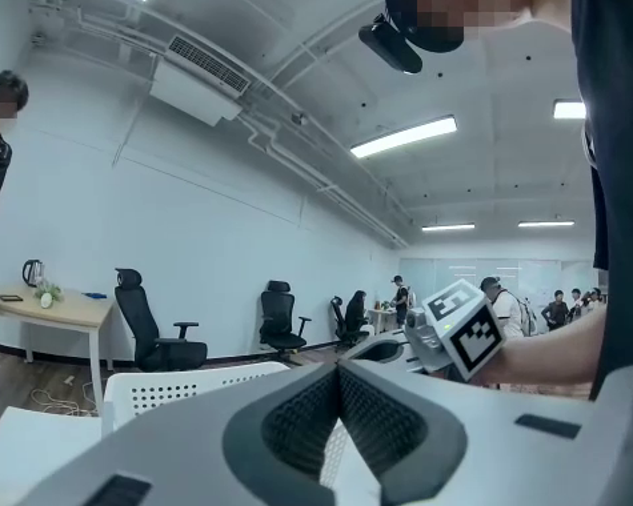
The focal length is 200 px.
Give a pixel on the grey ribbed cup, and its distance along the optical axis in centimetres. Not in this picture
Need depth of the basket near (179, 388) from the camera. I need it in centimetres. 31 cm
